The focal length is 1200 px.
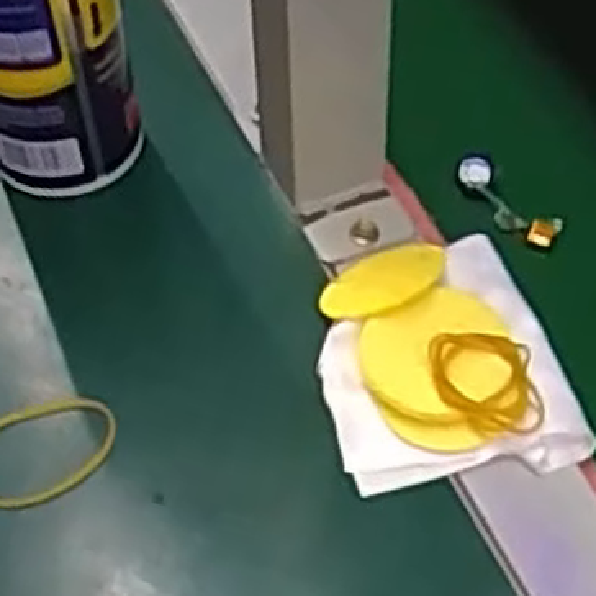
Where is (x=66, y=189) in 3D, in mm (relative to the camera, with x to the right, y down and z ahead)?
(-99, -46, 520)

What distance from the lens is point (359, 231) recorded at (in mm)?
497

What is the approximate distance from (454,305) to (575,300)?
9.1 cm

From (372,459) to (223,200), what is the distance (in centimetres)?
15.3

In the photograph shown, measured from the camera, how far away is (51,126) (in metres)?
0.50

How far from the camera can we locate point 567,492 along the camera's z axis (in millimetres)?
412

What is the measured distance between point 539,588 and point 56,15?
272 mm

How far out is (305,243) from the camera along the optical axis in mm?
496

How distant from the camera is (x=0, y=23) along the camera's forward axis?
1.506 feet

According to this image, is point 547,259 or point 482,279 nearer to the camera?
point 482,279

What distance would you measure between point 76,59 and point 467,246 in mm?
168

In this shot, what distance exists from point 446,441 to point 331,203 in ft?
0.43

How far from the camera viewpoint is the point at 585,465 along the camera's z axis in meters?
0.42

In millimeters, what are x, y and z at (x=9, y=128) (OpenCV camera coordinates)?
(-118, -68, 499)

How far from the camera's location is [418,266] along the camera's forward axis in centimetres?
45.9

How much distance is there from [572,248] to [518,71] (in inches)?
4.26

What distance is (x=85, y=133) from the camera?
0.50 meters

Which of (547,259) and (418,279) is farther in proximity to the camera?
(547,259)

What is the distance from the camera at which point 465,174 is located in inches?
20.94

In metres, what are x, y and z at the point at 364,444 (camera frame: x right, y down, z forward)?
(0.023, 0.052, 0.421)
